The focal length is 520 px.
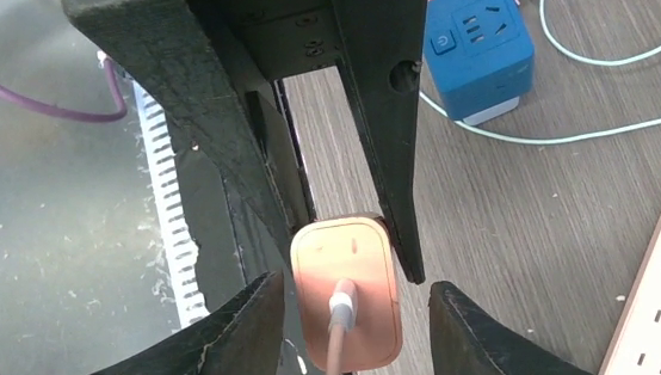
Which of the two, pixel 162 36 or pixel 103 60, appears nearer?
pixel 162 36

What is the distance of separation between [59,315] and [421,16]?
0.47 m

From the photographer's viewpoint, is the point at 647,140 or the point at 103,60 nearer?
the point at 647,140

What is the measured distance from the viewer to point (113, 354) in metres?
0.44

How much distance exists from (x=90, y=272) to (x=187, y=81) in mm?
408

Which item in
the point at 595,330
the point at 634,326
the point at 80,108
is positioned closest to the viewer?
the point at 634,326

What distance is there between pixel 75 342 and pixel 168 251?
121mm

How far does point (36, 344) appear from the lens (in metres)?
0.47

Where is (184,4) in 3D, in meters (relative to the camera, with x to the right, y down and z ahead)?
(-0.027, -0.034, 0.101)

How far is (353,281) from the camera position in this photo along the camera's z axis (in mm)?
140

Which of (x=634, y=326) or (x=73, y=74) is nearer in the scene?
(x=634, y=326)

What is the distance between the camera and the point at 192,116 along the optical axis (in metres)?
0.13

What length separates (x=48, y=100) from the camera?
1.746 ft

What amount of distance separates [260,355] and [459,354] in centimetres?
4.4

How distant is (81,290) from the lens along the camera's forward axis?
469 mm

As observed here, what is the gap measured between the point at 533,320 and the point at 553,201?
0.08m

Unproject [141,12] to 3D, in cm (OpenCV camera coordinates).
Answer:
(-3.5, -3.2, 10.0)

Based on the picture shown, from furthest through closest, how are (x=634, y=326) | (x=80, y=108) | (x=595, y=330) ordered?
(x=80, y=108)
(x=595, y=330)
(x=634, y=326)

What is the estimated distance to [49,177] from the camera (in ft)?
1.67

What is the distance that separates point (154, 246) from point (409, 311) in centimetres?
22.8

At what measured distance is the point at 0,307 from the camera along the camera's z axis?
49.6cm

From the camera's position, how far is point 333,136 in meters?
0.42

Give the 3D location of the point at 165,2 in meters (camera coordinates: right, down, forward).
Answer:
(-0.030, -0.034, 0.099)
